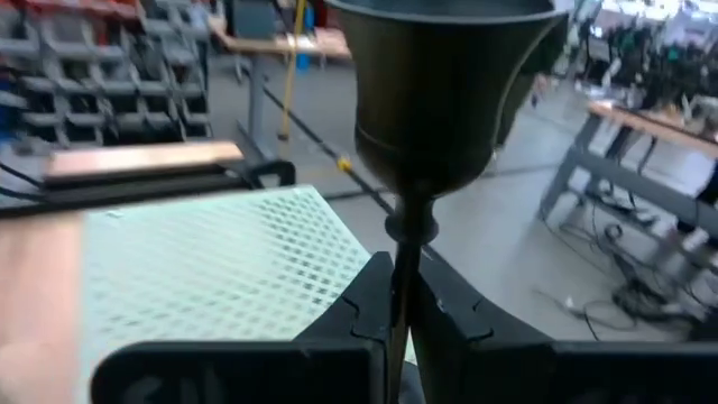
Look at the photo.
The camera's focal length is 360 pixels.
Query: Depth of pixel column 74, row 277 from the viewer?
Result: 0.41 m
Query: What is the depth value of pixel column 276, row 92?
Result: 3.58 m
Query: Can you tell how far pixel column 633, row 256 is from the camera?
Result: 2.29 m
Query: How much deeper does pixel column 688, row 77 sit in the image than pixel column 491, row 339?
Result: 1.97 m
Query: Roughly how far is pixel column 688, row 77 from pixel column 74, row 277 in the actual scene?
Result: 2.82 m
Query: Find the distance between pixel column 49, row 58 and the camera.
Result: 1.57 m
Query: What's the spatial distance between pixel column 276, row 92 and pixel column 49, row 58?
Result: 2.13 m
